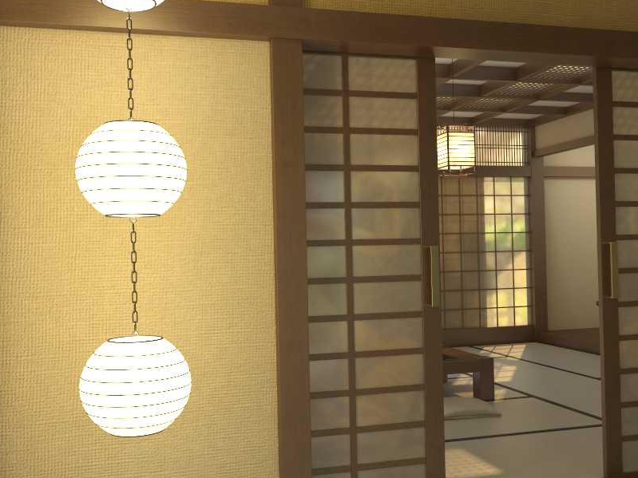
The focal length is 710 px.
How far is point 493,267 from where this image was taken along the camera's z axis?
9.46 metres

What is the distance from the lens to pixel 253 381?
10.3ft

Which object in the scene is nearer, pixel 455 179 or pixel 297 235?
pixel 297 235

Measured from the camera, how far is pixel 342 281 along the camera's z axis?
3392 mm

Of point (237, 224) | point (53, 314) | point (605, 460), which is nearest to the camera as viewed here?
point (53, 314)

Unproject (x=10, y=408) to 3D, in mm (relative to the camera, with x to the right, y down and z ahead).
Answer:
(-1253, 688, 2860)

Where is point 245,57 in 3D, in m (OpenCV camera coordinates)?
(-0.33, -0.81, 3.16)

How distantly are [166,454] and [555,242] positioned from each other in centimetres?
778

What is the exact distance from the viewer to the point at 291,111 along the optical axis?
316 cm

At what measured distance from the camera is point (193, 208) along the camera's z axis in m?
3.08

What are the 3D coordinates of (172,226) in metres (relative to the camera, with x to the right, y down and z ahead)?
(-0.64, -0.06, 3.06)

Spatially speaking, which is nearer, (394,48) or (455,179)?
(394,48)

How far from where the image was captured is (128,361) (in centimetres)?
221

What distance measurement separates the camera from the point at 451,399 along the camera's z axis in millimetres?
5576

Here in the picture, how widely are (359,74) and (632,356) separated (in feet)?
6.92

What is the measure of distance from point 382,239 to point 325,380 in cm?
73

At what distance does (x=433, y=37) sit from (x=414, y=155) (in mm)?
562

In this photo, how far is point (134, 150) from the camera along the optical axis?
2.20 meters

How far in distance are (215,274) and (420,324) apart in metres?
1.07

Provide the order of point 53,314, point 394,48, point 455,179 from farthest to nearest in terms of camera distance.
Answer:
point 455,179, point 394,48, point 53,314

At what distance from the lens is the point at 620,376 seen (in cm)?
382

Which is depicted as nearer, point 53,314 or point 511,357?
point 53,314

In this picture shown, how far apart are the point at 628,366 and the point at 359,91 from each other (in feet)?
6.79
